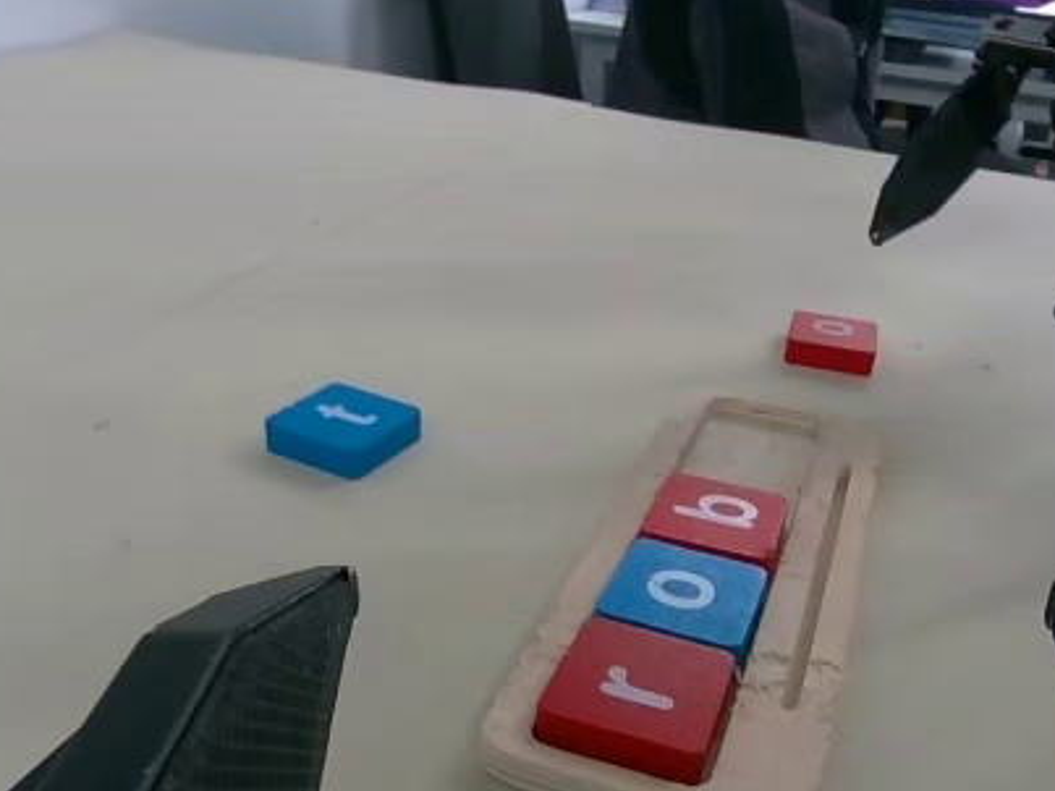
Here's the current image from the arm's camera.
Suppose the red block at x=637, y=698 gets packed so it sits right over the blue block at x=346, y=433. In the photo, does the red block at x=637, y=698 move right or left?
left

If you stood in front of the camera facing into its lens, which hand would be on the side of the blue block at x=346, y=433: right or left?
right

